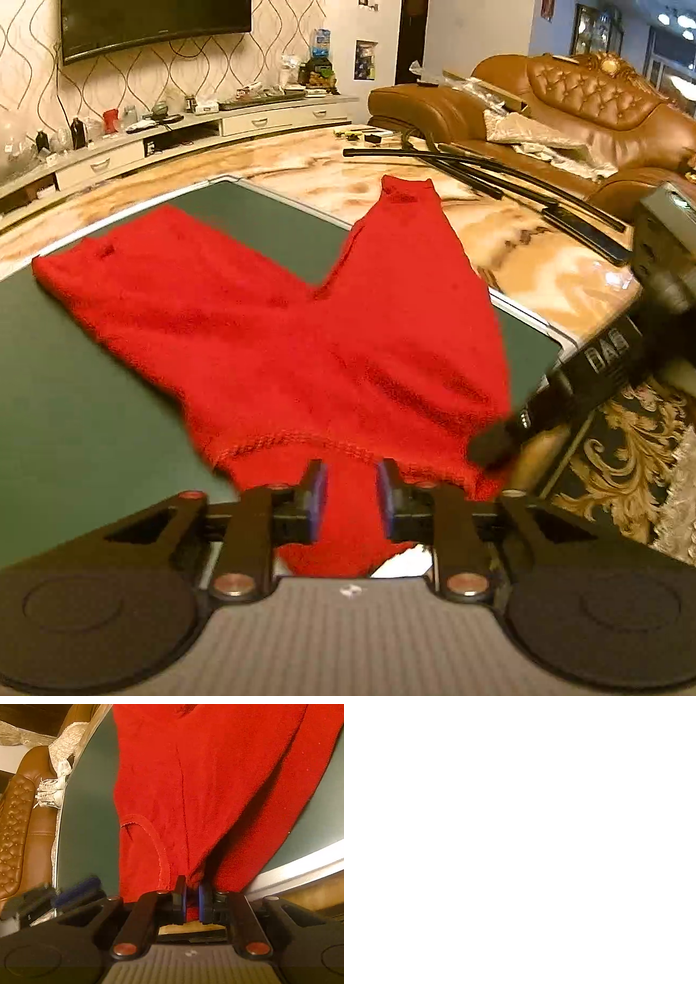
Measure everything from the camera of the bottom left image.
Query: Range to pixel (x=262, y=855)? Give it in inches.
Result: Roughly 5 in from the viewpoint.
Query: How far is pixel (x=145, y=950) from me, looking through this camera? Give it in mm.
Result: Maybe 62 mm.
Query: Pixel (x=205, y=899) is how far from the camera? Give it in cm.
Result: Roughly 10 cm from the viewpoint.
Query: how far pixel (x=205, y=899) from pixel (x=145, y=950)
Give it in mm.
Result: approx 47 mm
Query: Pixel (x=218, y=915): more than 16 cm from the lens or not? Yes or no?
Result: No
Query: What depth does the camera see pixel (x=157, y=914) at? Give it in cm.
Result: It's roughly 9 cm from the lens.
